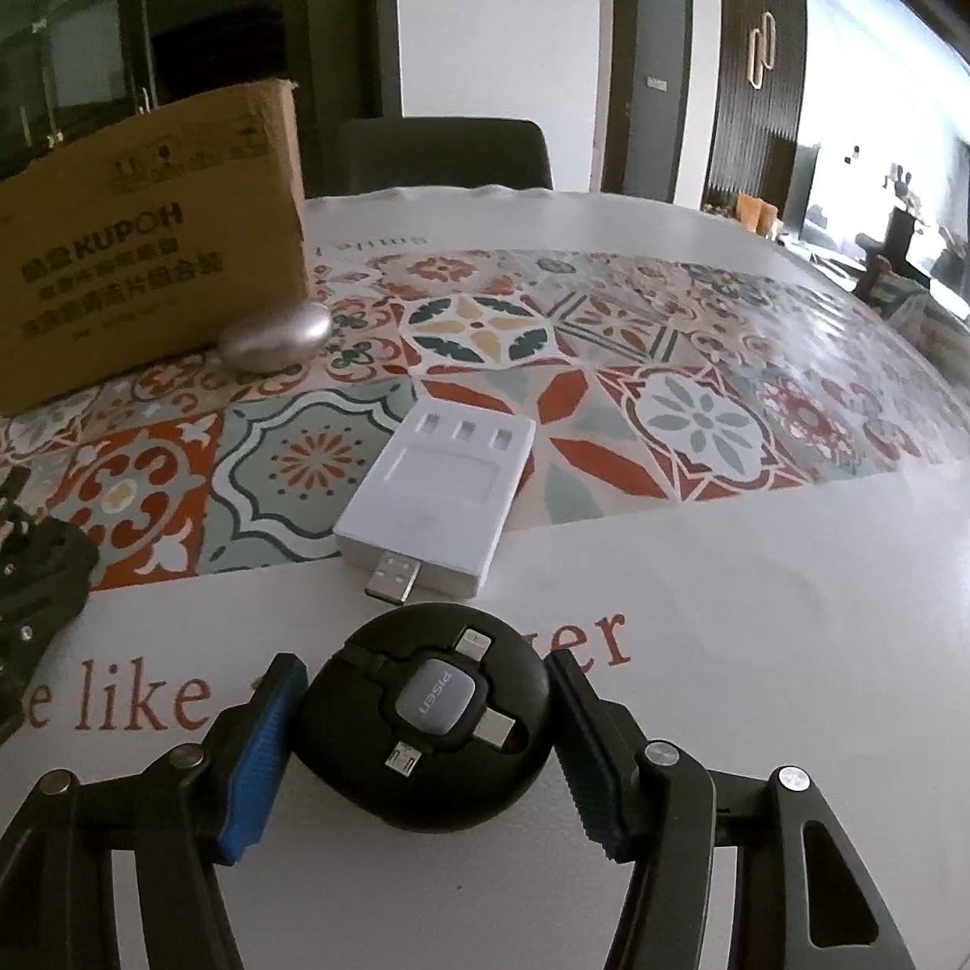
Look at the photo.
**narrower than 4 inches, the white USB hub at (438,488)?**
yes

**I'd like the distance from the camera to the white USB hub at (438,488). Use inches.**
6.1 inches

